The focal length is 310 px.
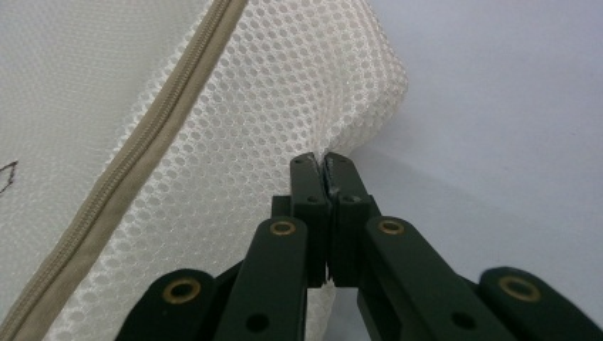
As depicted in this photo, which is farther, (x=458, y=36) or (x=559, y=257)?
(x=458, y=36)

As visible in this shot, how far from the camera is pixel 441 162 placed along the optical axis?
122 millimetres

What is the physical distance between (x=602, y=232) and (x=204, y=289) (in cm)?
12.6

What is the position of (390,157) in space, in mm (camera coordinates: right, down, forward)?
(37, -5, 128)

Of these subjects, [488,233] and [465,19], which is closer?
[488,233]

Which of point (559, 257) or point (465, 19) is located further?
point (465, 19)

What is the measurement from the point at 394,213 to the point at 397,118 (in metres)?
0.043

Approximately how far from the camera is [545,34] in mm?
136

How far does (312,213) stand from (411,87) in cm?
9.3

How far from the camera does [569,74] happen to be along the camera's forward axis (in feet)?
0.415

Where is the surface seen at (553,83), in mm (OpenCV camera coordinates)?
(104, -36, 126)

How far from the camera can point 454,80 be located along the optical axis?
0.137 meters

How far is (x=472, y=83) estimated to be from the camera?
13.4 centimetres

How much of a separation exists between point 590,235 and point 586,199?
0.041ft

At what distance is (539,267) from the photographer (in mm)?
101

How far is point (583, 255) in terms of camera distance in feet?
0.328

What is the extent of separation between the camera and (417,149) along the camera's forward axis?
12.7 cm
